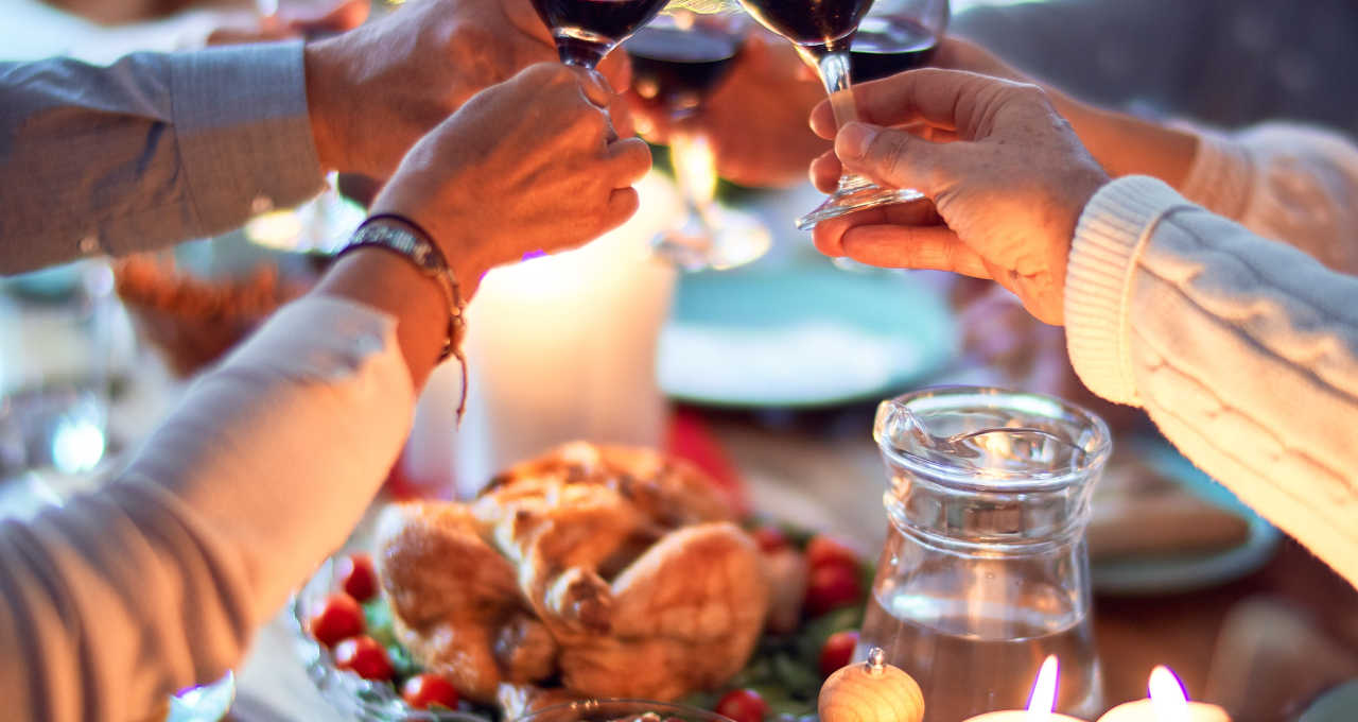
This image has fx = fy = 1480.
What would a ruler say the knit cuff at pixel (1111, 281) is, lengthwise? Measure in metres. Somewhere around 0.095 m.
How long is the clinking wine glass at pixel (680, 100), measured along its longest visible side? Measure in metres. It's about 0.166 m long.
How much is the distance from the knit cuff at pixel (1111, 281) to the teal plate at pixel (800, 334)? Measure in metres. I'd say 0.791 m.
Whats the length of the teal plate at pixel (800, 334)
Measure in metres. It comes to about 0.283 m.
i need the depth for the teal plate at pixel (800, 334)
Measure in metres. Around 1.426 m.
